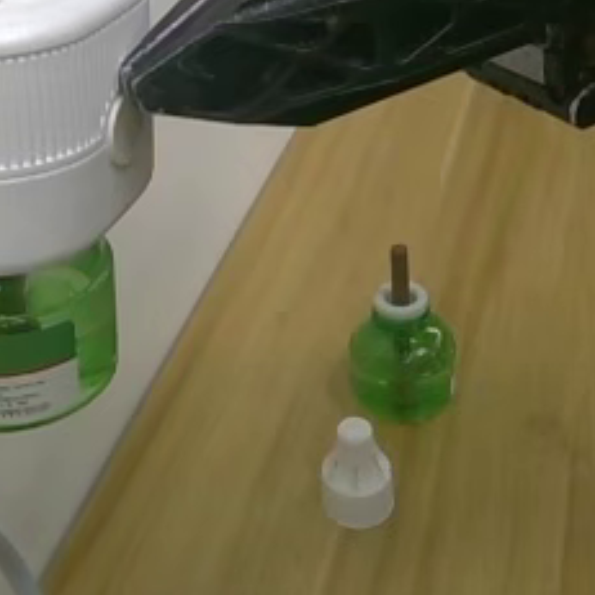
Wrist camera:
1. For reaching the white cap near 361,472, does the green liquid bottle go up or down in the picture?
Down.
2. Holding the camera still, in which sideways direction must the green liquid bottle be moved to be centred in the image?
Right.
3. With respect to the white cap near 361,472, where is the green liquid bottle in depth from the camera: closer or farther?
Closer.
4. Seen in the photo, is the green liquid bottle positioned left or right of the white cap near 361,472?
Left.
